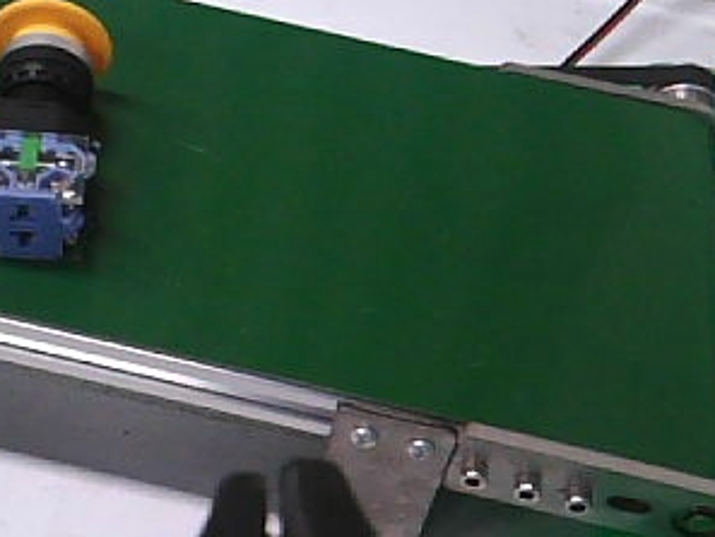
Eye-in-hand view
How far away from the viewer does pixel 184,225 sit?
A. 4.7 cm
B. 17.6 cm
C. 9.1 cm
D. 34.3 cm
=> D
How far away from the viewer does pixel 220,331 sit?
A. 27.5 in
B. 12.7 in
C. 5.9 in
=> B
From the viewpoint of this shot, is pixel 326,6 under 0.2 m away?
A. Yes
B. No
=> B
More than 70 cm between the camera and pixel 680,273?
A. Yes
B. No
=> B
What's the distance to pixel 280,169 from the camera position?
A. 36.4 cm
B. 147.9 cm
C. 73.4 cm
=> A
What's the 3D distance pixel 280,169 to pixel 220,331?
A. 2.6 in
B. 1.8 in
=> A
